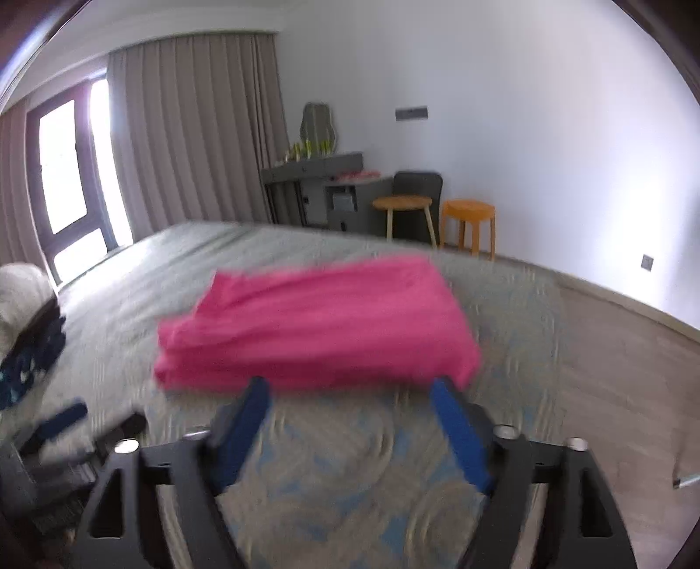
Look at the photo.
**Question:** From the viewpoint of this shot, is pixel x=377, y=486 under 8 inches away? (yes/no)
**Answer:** yes

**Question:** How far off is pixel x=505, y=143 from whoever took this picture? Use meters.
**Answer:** 1.235

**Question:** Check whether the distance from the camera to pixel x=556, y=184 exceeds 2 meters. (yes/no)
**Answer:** no

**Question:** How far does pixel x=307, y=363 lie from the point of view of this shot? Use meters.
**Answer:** 0.184

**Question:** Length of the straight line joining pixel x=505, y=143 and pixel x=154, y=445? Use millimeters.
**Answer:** 1920

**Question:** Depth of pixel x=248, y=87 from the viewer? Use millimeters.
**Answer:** 1894

